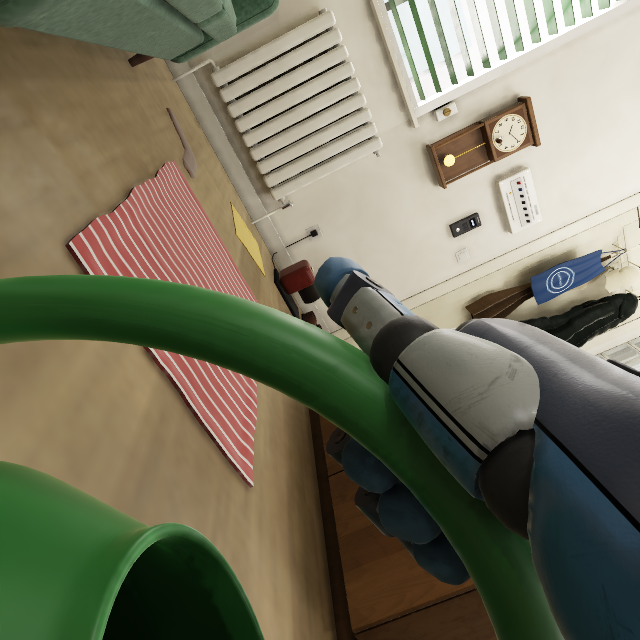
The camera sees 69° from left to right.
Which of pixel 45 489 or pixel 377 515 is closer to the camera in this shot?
pixel 377 515

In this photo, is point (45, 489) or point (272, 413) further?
point (272, 413)

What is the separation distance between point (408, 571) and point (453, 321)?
228.6cm

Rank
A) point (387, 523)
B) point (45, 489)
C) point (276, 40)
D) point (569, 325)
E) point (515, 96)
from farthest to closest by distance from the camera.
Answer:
1. point (569, 325)
2. point (515, 96)
3. point (276, 40)
4. point (45, 489)
5. point (387, 523)

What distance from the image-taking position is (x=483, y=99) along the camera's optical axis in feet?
8.644

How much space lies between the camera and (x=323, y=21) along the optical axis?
7.517 feet

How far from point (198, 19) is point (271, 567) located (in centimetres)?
123.7

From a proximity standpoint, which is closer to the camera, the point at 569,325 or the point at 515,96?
the point at 515,96

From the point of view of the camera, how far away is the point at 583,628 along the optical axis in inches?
2.27

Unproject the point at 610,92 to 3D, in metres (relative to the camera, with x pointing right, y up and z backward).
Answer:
(1.664, 1.303, -2.685)

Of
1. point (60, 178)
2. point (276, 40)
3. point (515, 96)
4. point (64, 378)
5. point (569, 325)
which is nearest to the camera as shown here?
point (64, 378)

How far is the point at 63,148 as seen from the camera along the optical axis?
955 millimetres

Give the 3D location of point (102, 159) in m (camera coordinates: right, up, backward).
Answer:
(-0.518, 0.382, -1.115)

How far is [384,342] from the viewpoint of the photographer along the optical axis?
103 millimetres

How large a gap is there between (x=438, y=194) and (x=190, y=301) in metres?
2.944

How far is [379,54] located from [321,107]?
16.62 inches

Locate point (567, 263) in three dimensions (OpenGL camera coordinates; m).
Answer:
(1.573, 0.359, -2.978)

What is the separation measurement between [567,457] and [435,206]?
9.808 ft

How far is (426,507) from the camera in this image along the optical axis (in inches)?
4.08

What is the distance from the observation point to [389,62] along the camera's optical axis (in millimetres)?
2505

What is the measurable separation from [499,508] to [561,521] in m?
0.014

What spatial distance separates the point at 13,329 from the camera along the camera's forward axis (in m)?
0.121

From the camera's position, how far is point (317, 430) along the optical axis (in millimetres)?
1886
